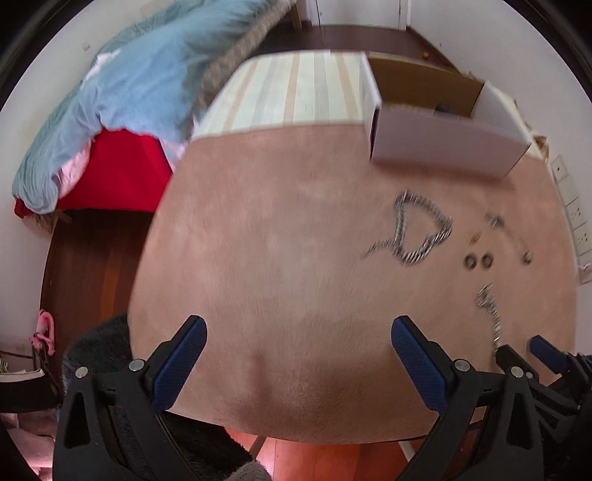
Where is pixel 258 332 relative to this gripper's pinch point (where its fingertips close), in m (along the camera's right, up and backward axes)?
(-0.031, -0.030, -0.042)

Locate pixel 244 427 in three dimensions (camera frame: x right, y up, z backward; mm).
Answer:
(-44, -149, -145)

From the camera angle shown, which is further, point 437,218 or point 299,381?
point 437,218

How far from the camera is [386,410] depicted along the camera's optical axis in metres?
0.137

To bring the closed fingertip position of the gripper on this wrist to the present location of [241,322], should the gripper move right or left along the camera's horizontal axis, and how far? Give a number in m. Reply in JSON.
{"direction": "left", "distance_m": 0.046}

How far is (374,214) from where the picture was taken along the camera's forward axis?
19.1cm

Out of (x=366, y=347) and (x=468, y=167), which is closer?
(x=366, y=347)

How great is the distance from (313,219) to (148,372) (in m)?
0.169

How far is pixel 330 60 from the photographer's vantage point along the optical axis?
29.3 centimetres

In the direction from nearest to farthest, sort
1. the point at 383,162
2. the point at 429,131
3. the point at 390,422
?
the point at 390,422 → the point at 429,131 → the point at 383,162

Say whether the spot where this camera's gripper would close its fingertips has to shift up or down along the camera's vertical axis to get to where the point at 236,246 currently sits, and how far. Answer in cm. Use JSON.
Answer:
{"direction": "up", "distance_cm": 3.8}

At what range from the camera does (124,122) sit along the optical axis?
248mm

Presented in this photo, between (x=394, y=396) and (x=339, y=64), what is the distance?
0.457 meters

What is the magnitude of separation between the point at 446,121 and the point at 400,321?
0.165 metres

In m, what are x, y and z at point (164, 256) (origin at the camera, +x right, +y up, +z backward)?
(-0.139, -0.005, -0.208)

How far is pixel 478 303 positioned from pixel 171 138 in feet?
1.562

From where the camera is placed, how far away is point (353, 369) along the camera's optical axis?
153 millimetres

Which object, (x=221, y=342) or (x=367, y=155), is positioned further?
(x=367, y=155)

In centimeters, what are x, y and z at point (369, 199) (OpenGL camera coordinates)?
(6.6, 4.7, -19.6)

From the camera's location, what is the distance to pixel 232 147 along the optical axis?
0.243m

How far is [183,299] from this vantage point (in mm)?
190

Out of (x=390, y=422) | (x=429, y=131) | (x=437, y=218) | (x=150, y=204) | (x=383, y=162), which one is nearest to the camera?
(x=390, y=422)

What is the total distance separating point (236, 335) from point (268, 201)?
125mm

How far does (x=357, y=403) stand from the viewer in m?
0.143

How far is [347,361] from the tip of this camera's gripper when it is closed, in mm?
67

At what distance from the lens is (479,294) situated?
0.152m

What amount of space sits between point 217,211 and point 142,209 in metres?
0.527
